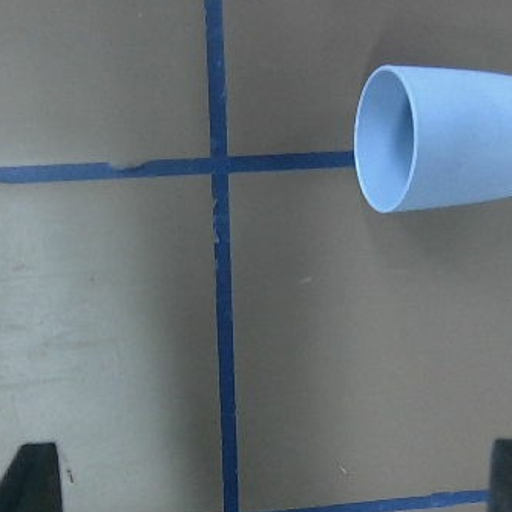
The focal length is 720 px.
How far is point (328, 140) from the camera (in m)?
0.42
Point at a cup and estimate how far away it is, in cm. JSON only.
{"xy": [443, 137], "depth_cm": 34.7}
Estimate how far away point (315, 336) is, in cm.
44.7
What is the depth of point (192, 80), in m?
0.40
